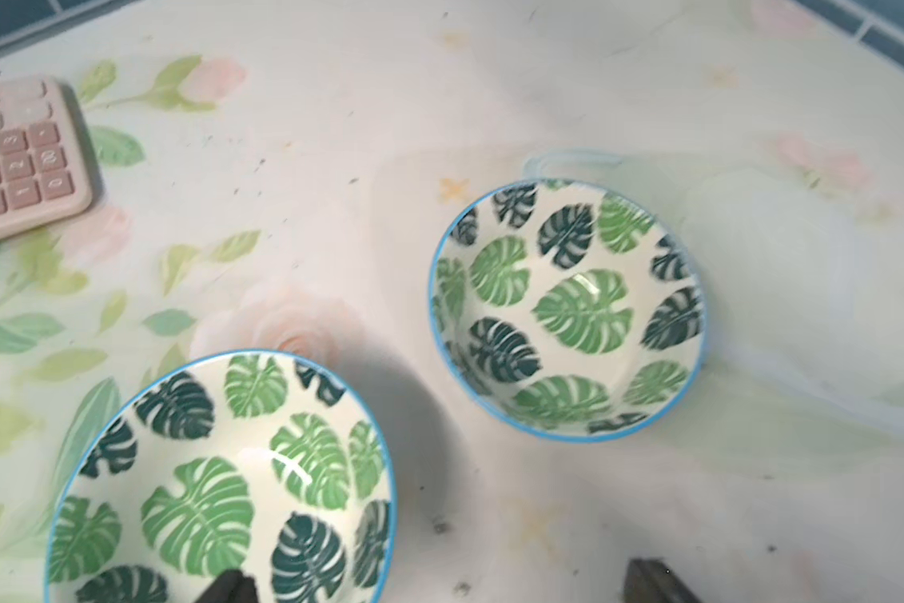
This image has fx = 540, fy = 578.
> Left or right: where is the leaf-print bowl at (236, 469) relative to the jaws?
Left for the leaf-print bowl at (236, 469).
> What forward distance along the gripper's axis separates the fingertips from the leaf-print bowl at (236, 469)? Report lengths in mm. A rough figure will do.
122 mm along the approach axis.
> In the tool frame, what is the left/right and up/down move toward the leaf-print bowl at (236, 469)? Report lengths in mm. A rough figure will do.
Go 87 mm left and 100 mm down.
